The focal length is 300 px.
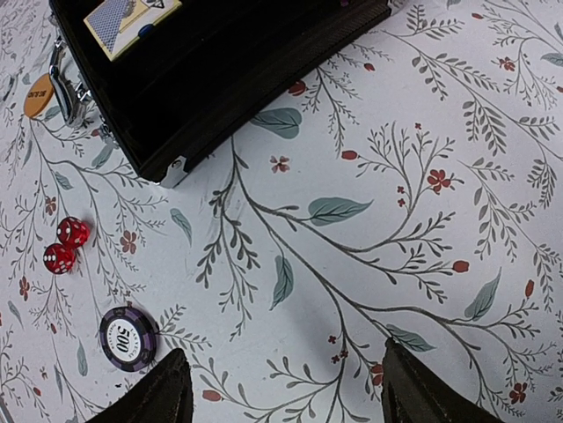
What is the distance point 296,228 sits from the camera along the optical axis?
0.502 ft

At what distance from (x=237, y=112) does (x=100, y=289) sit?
13.9cm

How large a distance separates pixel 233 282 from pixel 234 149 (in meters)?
0.073

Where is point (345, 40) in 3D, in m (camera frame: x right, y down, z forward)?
(0.038, -0.104, 0.162)

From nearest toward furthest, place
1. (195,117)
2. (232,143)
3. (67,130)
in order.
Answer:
(195,117) < (232,143) < (67,130)

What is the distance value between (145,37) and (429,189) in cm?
20.5

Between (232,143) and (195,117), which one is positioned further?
(232,143)

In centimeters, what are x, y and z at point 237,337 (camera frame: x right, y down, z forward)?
(-2.4, 6.6, 14.6)

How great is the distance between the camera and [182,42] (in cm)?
16.4

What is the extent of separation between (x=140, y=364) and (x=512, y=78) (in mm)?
298

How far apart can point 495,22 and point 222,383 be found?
31.1cm

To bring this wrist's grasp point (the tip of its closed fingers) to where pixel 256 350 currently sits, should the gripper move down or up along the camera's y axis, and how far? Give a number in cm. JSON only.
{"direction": "down", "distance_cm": 2.0}

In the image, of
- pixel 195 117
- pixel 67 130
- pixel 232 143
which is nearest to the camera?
pixel 195 117

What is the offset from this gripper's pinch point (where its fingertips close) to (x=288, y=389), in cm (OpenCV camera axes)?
(0.1, 4.1, 4.4)

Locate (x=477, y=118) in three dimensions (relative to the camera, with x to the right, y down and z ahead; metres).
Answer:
(0.117, -0.055, 0.150)

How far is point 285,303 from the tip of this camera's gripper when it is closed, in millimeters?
54

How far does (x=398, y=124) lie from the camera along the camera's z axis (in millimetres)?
156

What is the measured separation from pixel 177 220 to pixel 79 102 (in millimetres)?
116

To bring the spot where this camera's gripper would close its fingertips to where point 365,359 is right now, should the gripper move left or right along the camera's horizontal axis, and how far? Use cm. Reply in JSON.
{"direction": "right", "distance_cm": 4.0}

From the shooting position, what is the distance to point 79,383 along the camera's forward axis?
153 mm

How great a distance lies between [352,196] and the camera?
15.2 cm

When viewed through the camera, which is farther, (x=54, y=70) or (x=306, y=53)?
(x=54, y=70)

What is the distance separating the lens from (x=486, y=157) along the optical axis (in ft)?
0.475

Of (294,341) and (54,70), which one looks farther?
(54,70)

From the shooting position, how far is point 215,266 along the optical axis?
0.510 feet

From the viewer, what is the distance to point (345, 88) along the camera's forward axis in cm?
16.4

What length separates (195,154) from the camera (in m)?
0.158
